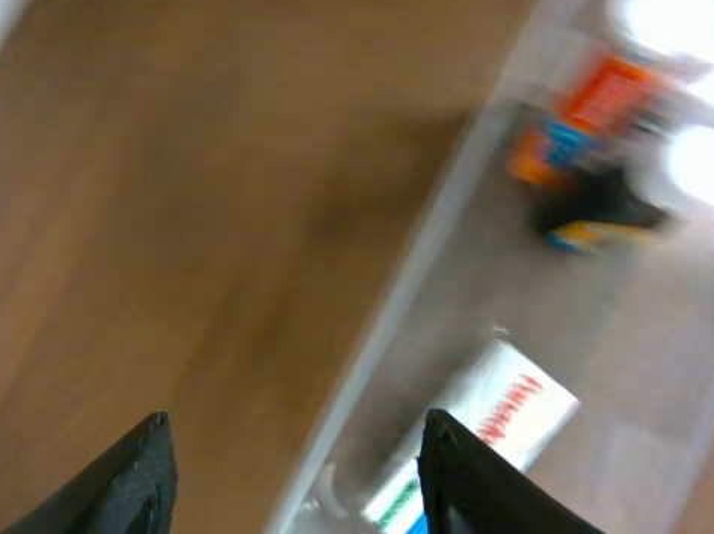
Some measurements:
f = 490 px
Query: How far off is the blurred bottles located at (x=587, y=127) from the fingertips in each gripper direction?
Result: The move is 13.8 cm right, 2.8 cm up and 16.9 cm forward.
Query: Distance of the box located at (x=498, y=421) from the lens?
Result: I'd estimate 26.2 cm.
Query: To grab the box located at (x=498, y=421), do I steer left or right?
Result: For the box located at (x=498, y=421), it's right.
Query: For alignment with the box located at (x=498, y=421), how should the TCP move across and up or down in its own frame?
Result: The sideways and vertical offset from the gripper's axis to the box located at (x=498, y=421) is 10.6 cm right and 11.9 cm down.
